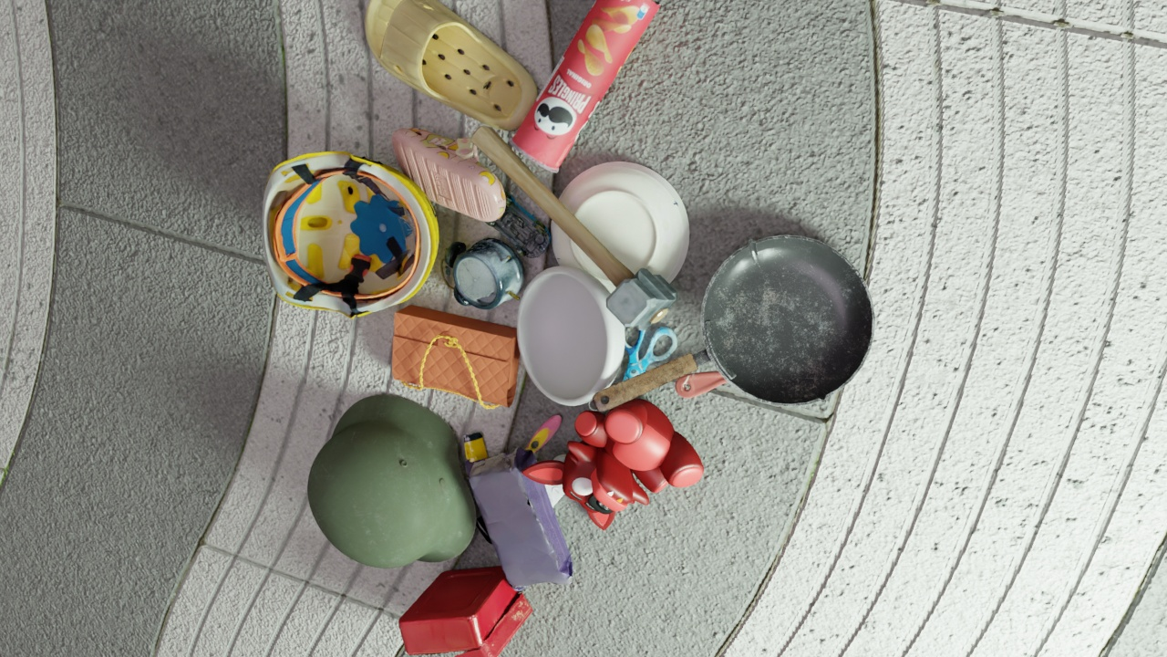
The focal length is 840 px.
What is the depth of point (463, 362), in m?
1.119
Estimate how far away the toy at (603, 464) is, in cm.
108.9
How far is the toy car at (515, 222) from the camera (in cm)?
109.2
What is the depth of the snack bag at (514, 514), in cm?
116.0
